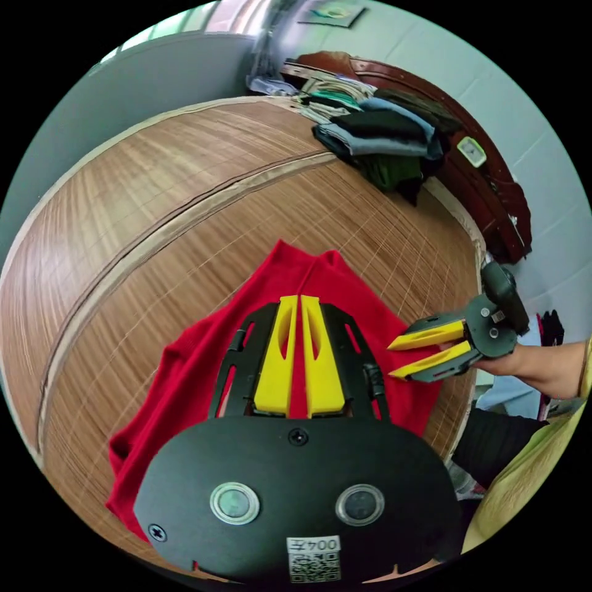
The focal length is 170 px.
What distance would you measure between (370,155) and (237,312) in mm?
543

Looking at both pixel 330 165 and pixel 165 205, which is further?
pixel 330 165

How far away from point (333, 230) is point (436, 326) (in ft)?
0.798

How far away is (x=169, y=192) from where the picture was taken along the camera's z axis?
238mm

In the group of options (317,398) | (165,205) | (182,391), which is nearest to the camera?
(317,398)

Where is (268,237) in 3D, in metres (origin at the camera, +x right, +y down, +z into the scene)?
(-0.046, -0.104, 0.265)

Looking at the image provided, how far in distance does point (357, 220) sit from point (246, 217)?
237mm

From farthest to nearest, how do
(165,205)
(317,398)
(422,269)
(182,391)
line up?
(422,269)
(165,205)
(182,391)
(317,398)

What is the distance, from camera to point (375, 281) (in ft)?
1.003

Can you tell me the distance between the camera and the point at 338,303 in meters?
0.243

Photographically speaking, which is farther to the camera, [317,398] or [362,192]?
[362,192]

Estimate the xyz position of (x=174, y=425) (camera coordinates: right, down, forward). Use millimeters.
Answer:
(-139, 139, 138)

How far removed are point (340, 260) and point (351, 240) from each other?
97 mm

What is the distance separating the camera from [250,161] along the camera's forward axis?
0.320m

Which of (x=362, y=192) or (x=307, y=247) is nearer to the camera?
(x=307, y=247)

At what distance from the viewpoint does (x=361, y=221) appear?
35.2cm

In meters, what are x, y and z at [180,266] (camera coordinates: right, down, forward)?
(-0.162, -0.050, 0.209)

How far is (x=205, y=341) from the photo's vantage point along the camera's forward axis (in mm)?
172

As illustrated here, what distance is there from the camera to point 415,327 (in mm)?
235

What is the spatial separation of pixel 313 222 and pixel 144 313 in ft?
1.014

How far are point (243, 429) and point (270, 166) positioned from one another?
1.492 feet

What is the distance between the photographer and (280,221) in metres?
0.283

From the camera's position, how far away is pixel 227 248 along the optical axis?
23.8 centimetres
